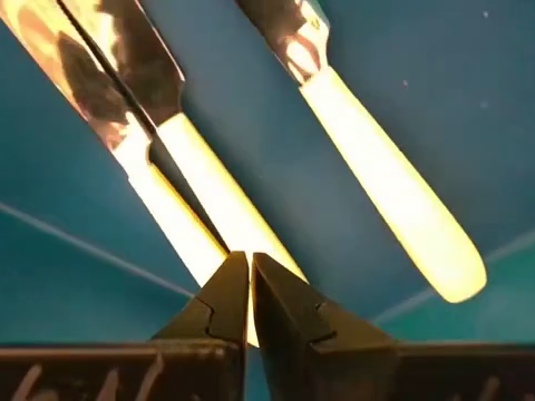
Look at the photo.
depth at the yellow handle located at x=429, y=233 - 105 millimetres
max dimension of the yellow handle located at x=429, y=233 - 80 millimetres
